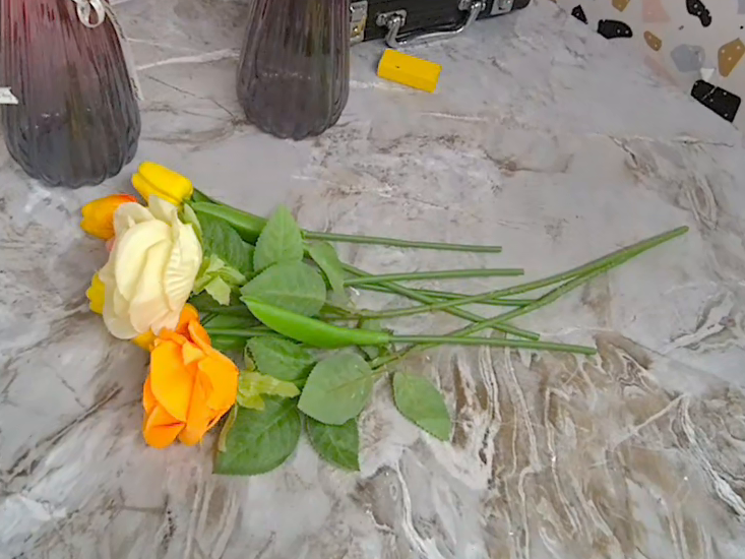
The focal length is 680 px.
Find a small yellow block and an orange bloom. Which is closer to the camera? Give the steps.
Small yellow block: at (401, 68), depth ≈ 67.3 cm
Orange bloom: at (192, 377), depth ≈ 40.0 cm
Compare the depths: 40.0 < 67.3
Closer to the camera: orange bloom
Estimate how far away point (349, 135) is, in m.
0.622
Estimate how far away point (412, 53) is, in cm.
72.2
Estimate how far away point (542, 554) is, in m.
0.413
